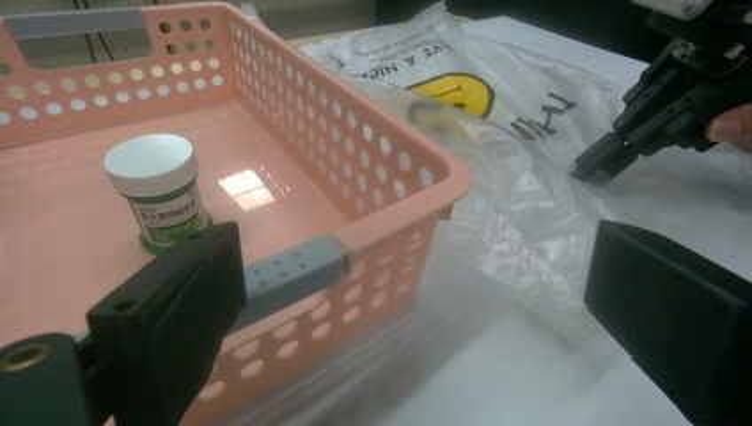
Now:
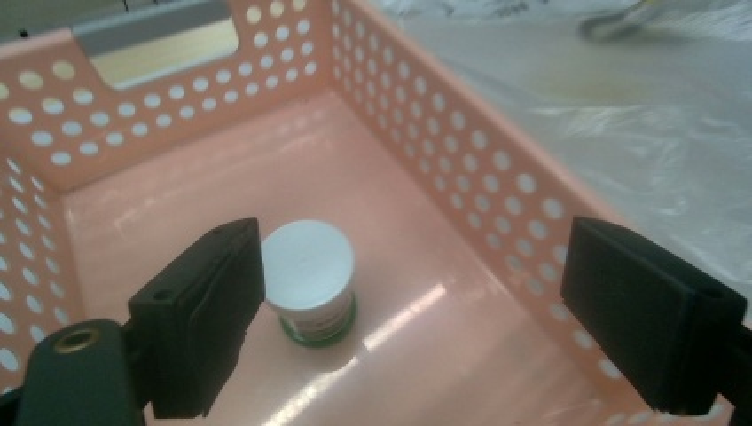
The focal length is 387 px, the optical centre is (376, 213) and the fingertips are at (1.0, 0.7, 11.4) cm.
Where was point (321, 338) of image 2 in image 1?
[167, 240]
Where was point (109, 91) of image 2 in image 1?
[28, 69]
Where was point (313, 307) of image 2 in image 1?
[146, 177]
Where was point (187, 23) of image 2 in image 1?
[105, 24]
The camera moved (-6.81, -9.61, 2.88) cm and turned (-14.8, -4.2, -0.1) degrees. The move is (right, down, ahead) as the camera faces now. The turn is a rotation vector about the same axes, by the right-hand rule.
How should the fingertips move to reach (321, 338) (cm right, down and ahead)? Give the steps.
Same point in image 1: (167, 240)
Lens distortion: small
Without the rotation = (167, 240) rotated by (14.8, 4.2, 0.1) degrees = (200, 140)
Shift in y = 140 - 338 = -198 px
Pixels from centre = 140 - 213 = -73 px
Depth = (focal length * move down - pixels from centre * move ahead) / shift = (387 * (-9.61) - (-73) * 2.88) / (-198) = (-3719.07 - (-210.24)) / (-198) = -3508.83 / (-198) = 17.7 cm
Right of the camera = (x - centre x) * depth / focal length = (321 - 376) * 17.7 / 387 = -2.5 cm
Down from the camera = (y - centre y) * depth / focal length = (338 - 213) * 17.7 / 387 = 5.7 cm
From the fingertips = (right, down, depth) - fingertips = (-2.5, 5.7, 17.7) - (1.0, 0.7, 11.4) = (-3.5, 5.0, 6.3) cm
If I closed now, would that point be between the fingertips? no
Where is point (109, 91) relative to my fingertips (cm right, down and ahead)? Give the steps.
Same point in image 1: (28, 69)
Lens distortion: small
Without the rotation = (28, 69) rotated by (14.8, 4.2, 0.1) degrees = (33, -46)
Shift in y = -46 - 91 = -137 px
Pixels from centre = -46 - 213 = -259 px
Depth = (focal length * move down - pixels from centre * move ahead) / shift = (387 * (-9.61) - (-259) * 2.88) / (-137) = (-3719.07 - (-745.92)) / (-137) = -2973.15 / (-137) = 21.7 cm
Right of the camera ~ -15.2 cm
Down from the camera ~ -6.9 cm
From the fingertips = (right, down, depth) - fingertips = (-15.2, -6.9, 21.7) - (1.0, 0.7, 11.4) = (-16.2, -7.6, 10.3) cm
If I closed now, would that point be between the fingertips? no
